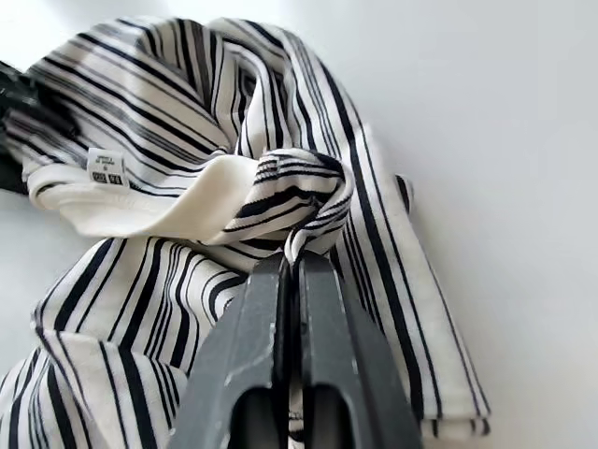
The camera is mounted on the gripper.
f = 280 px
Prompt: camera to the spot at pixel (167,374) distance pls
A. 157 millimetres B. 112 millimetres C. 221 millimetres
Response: B

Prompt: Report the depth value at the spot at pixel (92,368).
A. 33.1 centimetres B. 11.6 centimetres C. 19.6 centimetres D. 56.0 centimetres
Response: B

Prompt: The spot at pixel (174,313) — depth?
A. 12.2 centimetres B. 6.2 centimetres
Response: A

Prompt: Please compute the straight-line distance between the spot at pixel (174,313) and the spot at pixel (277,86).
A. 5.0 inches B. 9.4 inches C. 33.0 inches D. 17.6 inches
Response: A

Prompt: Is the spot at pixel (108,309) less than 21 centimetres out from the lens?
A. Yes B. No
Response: A

